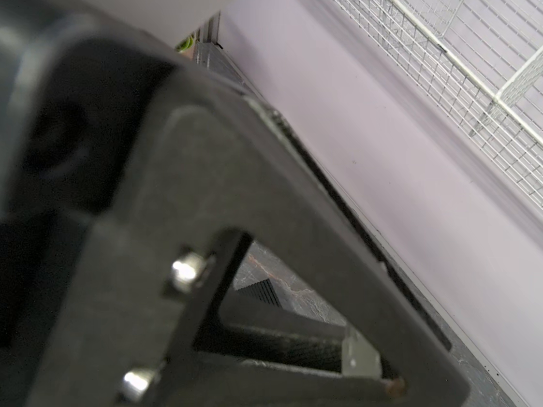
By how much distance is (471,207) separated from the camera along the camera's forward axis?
39.3 centimetres

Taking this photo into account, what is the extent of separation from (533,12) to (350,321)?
1.290 ft

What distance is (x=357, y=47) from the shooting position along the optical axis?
0.469 metres

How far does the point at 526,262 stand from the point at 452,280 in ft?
0.367

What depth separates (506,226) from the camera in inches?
14.26

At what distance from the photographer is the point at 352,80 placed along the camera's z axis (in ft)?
1.612

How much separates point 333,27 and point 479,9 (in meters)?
0.215

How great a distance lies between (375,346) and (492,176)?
0.402m

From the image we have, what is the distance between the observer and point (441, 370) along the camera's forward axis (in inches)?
2.44

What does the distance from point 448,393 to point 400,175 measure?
0.441m

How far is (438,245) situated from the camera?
448 millimetres

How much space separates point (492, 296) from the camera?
400 millimetres

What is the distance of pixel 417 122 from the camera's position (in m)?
0.424

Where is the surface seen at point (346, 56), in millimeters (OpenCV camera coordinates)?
(115, -205, 487)

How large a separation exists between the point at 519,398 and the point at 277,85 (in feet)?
2.056

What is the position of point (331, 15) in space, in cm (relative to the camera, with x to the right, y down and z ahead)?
(9.3, -25.8, 48.8)

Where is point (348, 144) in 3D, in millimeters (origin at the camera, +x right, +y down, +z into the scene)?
(130, -91, 532)

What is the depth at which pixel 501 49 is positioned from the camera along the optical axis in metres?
0.318
